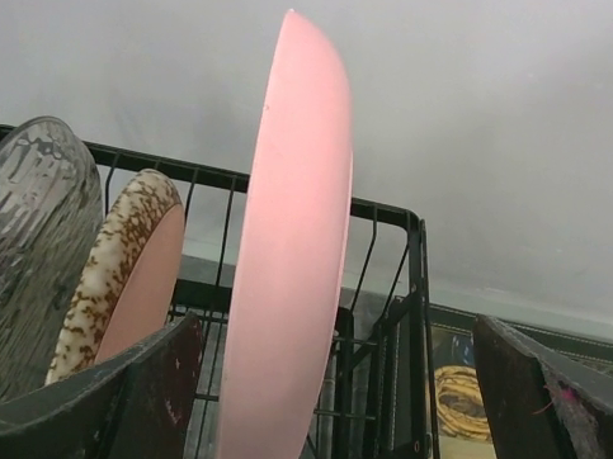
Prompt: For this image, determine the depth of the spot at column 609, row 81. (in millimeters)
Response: 350mm.

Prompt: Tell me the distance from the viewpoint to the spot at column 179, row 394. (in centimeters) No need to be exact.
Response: 13cm.

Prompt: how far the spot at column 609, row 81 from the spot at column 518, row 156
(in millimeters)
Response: 92mm.

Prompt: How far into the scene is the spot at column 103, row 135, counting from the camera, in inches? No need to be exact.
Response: 18in.

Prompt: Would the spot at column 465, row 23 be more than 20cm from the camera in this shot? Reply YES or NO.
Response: YES.

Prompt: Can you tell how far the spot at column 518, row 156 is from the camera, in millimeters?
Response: 421mm.

